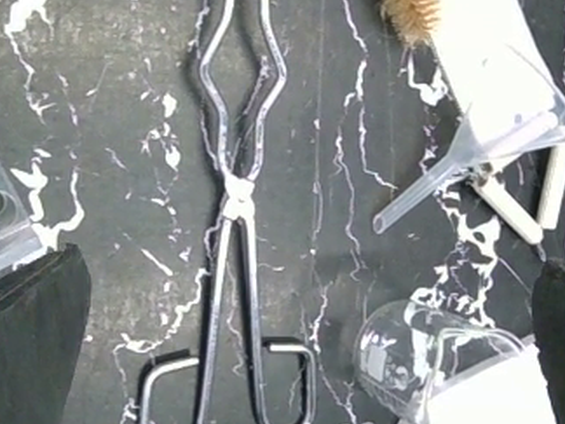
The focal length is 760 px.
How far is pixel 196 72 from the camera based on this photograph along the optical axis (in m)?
0.319

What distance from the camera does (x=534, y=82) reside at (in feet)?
1.280

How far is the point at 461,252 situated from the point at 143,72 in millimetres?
186

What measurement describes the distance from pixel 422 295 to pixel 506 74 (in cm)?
12.2

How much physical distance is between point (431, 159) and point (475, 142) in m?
0.023

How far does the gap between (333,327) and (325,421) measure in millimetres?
47

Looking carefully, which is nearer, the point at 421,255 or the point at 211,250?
the point at 211,250

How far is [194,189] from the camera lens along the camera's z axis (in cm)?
32.7

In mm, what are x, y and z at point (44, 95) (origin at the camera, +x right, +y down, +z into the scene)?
(-92, -46, 296)

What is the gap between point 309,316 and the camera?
1.175 feet

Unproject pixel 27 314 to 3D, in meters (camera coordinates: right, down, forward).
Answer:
(-0.040, 0.016, 0.121)

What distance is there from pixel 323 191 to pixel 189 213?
6.5cm

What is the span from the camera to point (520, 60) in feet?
1.262

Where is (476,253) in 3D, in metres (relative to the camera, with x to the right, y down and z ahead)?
(0.103, 0.022, 0.394)

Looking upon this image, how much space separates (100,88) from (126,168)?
34 mm

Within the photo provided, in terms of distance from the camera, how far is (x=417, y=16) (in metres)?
0.340

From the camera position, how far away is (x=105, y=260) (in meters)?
0.316

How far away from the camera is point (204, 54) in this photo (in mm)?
312

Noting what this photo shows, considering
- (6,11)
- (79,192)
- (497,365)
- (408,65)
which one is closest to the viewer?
(6,11)

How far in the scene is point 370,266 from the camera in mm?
368

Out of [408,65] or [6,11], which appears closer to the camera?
[6,11]

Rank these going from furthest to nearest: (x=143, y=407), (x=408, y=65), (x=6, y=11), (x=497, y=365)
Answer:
(x=497, y=365) → (x=408, y=65) → (x=143, y=407) → (x=6, y=11)

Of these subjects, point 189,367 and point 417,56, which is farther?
point 417,56
